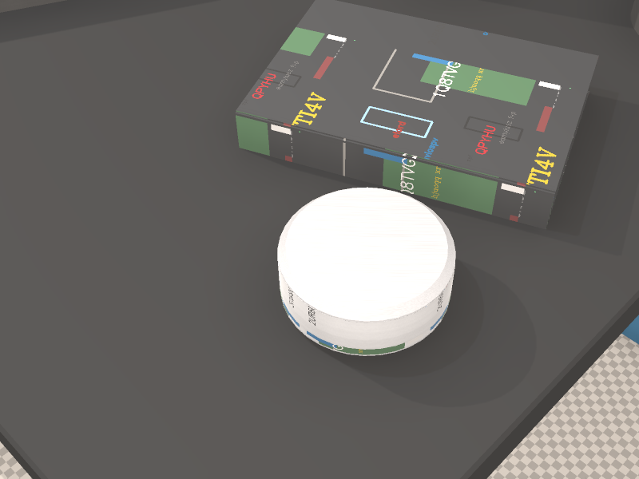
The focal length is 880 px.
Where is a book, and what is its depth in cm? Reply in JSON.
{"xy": [422, 108], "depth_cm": 49.6}
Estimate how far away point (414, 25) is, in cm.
55.1
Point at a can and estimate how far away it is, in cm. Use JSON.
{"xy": [366, 271], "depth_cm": 40.8}
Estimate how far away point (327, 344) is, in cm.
41.4
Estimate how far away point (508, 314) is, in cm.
43.3
